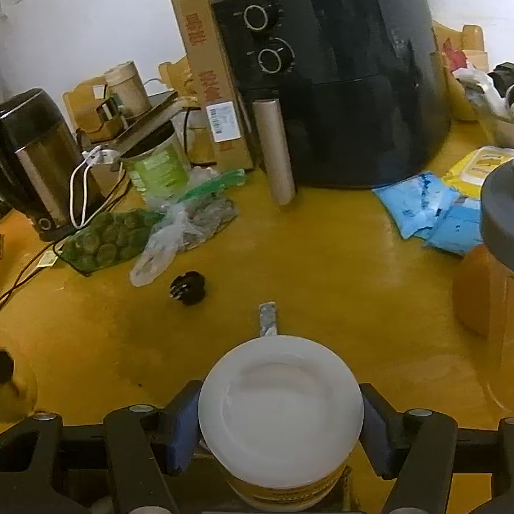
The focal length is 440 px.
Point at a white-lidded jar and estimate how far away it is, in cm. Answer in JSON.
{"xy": [278, 407], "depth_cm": 12.4}
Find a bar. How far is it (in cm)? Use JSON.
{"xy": [267, 319], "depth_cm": 41.9}
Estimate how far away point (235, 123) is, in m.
0.620
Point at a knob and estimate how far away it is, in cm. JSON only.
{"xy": [187, 288], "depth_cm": 47.2}
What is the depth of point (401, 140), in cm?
50.2
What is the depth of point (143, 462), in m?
0.072
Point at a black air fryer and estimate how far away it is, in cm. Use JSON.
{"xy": [345, 72], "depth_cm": 45.0}
